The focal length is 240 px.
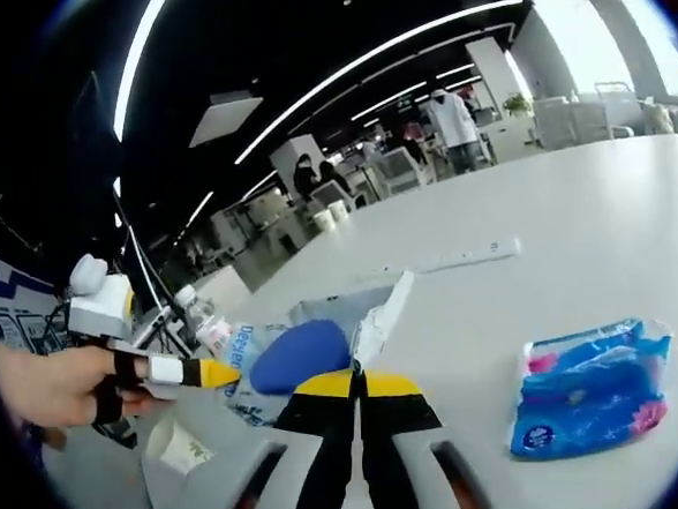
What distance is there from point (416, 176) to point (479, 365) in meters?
2.47

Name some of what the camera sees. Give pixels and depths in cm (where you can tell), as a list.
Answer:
- power strip (459,259): 34.5 cm
- blue tissue pack (592,380)
- paper cup (182,449)

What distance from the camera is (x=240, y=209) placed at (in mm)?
4848

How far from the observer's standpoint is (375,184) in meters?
3.44

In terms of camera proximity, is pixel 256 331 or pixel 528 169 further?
pixel 528 169

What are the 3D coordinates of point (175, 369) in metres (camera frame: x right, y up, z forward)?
(-0.140, -0.095, 0.154)

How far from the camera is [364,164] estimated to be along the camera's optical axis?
3362 mm

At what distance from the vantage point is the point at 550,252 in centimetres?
23.1

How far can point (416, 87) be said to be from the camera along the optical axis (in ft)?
13.22

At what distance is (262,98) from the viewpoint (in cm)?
275.8

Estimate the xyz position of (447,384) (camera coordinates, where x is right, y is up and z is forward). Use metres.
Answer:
(0.096, -0.116, 0.179)

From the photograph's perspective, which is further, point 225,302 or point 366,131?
point 366,131

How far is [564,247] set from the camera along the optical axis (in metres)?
0.22

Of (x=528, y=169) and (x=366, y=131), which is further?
(x=366, y=131)

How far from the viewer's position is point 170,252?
4.14m

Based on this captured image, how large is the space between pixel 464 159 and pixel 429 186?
1.89 metres

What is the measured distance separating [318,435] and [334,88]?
5.24 meters

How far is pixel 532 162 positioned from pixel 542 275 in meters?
0.58
